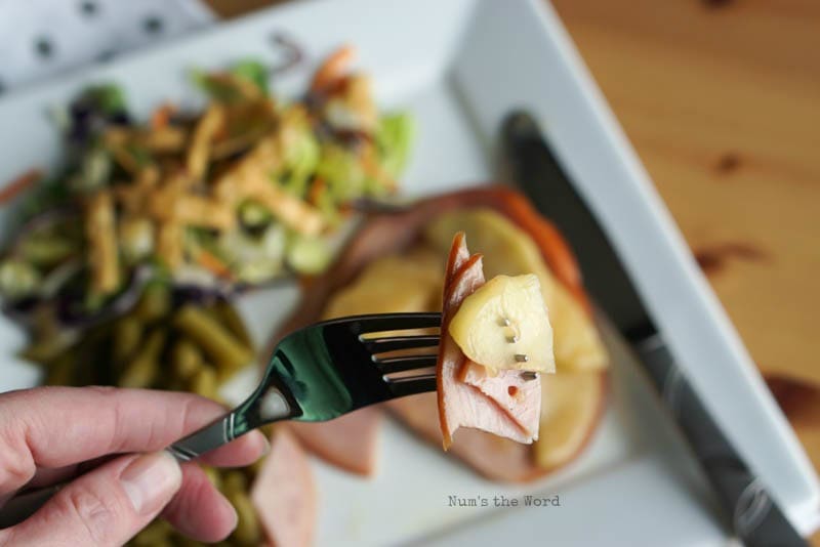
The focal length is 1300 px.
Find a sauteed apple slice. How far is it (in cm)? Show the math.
Location: (505, 326)
Edges: (464, 300), (555, 362)
Size in the image = √((555 - 464)² + (362 - 300)²) = 110 px
True size ≈ 2.8 cm
Depth = focal length · true size / size in the image = 1300 · 2.8 / 110 = 33.1 cm
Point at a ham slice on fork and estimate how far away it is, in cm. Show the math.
Location: (470, 378)
Edges: (456, 235), (499, 435)
Size in the image = √((499 - 456)² + (435 - 235)²) = 205 px
True size ≈ 5.3 cm
Depth = focal length · true size / size in the image = 1300 · 5.3 / 205 = 33.6 cm
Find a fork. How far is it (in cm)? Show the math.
Location: (330, 375)
Edges: (166, 449), (439, 326)
Size in the image = √((439 - 166)² + (449 - 326)²) = 299 px
True size ≈ 8.5 cm
Depth = focal length · true size / size in the image = 1300 · 8.5 / 299 = 37.0 cm
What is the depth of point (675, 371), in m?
0.550
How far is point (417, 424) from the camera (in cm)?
54.6
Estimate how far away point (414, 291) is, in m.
0.550
